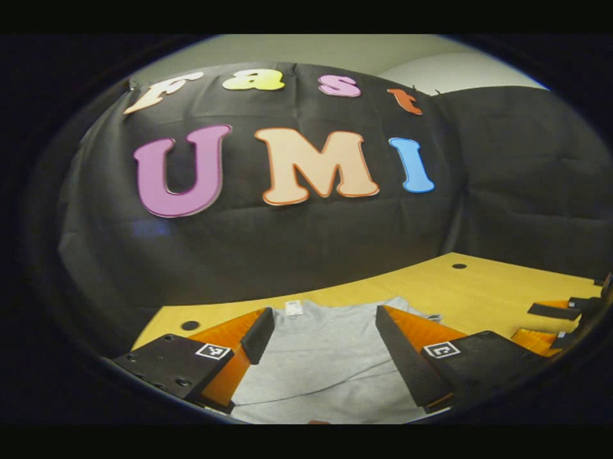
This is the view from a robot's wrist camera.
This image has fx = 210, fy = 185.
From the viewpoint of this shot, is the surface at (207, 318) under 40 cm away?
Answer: No
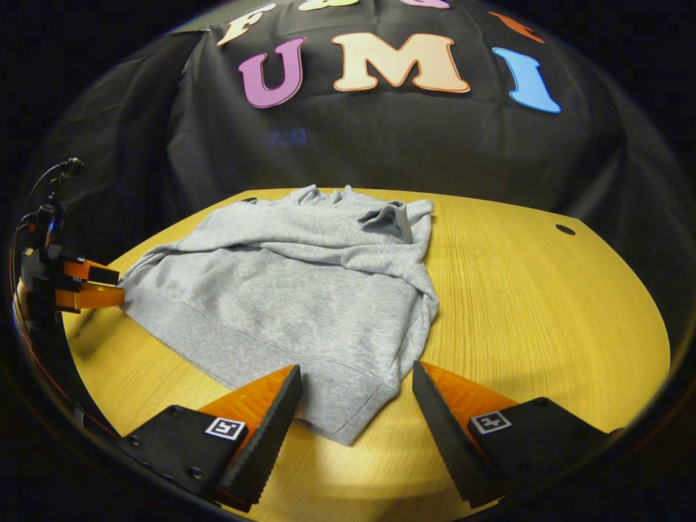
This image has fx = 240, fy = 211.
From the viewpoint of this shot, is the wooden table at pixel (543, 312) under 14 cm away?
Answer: No
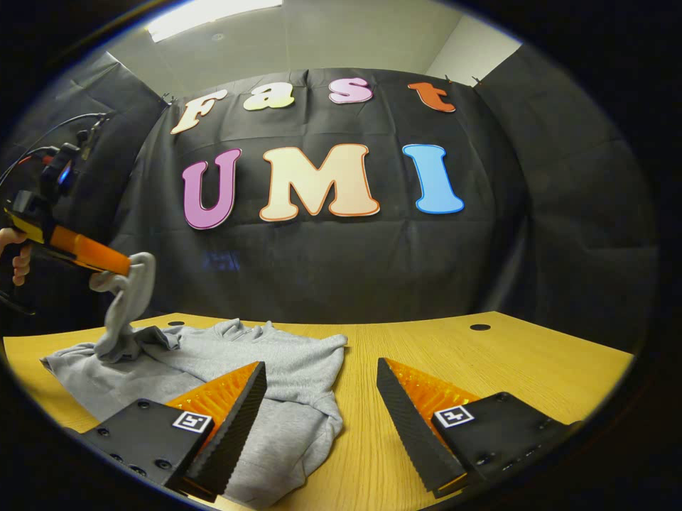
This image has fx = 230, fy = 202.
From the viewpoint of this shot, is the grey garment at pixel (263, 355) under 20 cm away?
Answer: No
